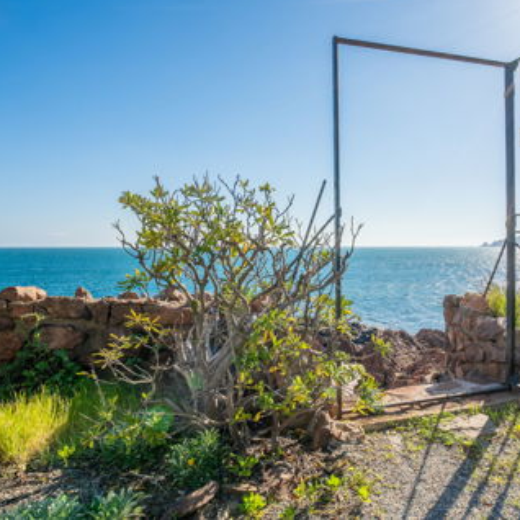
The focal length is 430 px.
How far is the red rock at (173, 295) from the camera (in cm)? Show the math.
Edges: (156, 297), (187, 299)
Actual size ≈ 31.6 cm
Apparent size = √((187 − 156)² + (299 − 297)²) = 31 px
Distance = focal length × actual size / apparent size = 430 × 31.6 / 31 = 438.3 cm
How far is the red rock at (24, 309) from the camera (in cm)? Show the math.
Edges: (8, 310), (34, 309)
Actual size ≈ 23.5 cm
Apparent size = √((34 − 8)² + (310 − 309)²) = 26 px
Distance = focal length × actual size / apparent size = 430 × 23.5 / 26 = 388.7 cm
